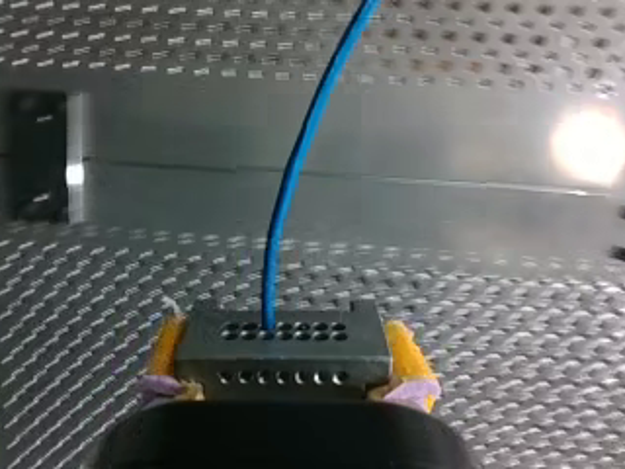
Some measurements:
The distance from the camera to the point at (387, 30) is 41.7 cm.
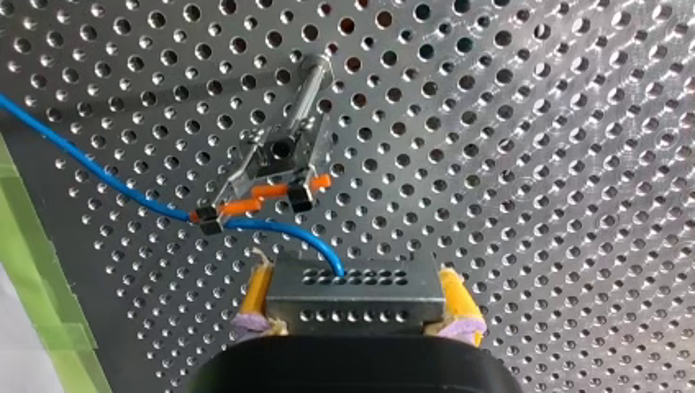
The distance from the camera to the point at (48, 179) is 31.4 cm.
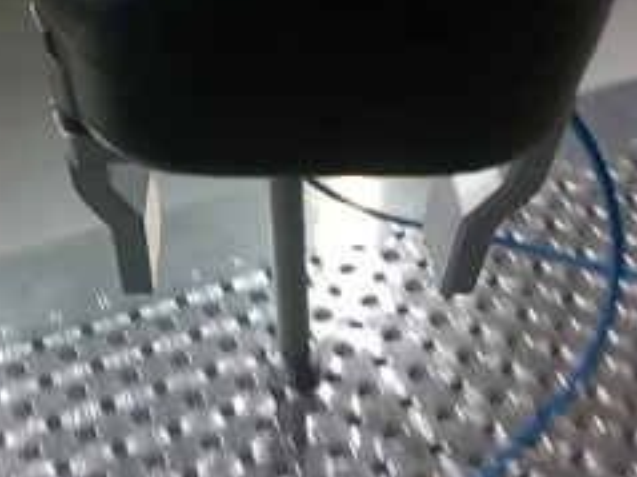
The distance from the camera to the point at (585, 265) is 34.2 cm.
